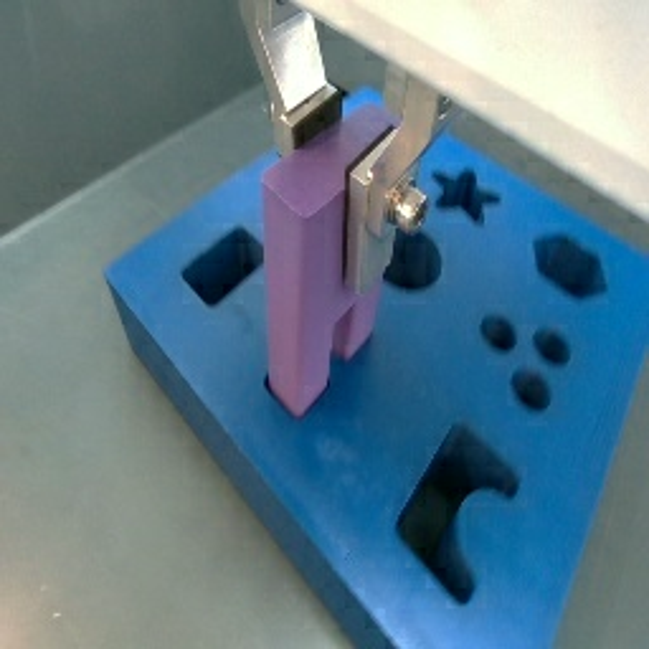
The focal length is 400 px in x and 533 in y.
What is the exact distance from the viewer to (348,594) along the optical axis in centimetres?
14.3

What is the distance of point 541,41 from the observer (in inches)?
2.41

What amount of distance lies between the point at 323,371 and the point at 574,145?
0.394ft

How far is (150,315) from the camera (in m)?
0.194

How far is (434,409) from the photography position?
0.578ft

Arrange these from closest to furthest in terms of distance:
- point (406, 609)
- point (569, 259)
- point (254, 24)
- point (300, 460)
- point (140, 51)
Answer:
point (254, 24), point (406, 609), point (300, 460), point (569, 259), point (140, 51)

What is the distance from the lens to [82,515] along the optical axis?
0.194 metres

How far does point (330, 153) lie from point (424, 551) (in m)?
0.148

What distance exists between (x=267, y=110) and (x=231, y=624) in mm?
340

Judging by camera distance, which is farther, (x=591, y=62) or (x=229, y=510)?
(x=229, y=510)

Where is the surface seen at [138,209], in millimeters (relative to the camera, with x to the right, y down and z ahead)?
(-141, -68, 310)

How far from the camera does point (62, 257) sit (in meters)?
0.280

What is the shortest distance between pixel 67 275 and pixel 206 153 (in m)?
0.141

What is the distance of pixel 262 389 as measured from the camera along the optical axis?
0.177m

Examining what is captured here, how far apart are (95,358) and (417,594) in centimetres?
20.6

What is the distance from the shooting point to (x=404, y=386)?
18.1 centimetres

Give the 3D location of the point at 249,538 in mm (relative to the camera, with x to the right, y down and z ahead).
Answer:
(-33, 79, 193)

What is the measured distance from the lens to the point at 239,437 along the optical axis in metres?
0.165

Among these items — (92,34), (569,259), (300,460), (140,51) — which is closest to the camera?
(300,460)

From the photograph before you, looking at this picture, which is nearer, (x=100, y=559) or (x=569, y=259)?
(x=100, y=559)

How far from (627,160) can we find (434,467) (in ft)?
0.448

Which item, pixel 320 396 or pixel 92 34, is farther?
pixel 92 34

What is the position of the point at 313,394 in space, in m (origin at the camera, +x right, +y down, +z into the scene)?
(-0.002, 0.023, 0.170)
